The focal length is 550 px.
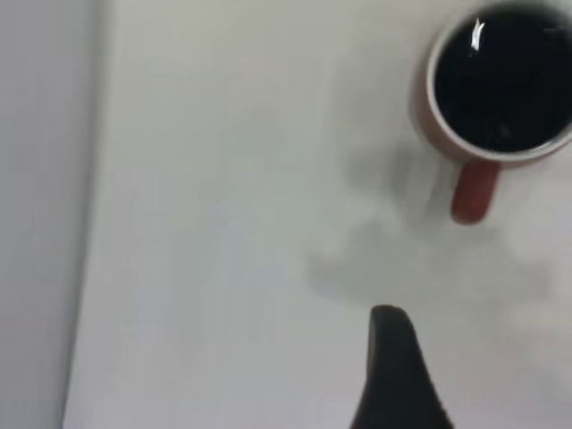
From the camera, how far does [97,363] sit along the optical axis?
47.2 cm

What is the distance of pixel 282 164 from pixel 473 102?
15.0 cm

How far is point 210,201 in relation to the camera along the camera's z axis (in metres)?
0.43

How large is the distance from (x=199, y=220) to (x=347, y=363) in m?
0.16

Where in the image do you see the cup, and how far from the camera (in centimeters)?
[474, 189], 31.8 centimeters

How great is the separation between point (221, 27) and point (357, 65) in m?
0.11

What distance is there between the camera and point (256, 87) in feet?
1.35

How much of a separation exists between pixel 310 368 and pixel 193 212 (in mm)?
153

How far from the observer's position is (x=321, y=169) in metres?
0.40

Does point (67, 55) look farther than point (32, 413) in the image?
No

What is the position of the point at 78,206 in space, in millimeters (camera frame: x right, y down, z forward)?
(-177, -12, 457)

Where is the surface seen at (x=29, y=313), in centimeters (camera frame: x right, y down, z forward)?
(-21.4, 7.6, 45.3)

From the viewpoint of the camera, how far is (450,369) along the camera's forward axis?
394 millimetres

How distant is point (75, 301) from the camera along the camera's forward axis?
1.545 ft

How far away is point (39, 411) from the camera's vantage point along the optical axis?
47.8 centimetres

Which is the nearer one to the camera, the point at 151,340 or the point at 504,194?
the point at 504,194

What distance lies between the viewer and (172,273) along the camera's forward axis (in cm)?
44.6

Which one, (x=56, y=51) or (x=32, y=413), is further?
(x=32, y=413)
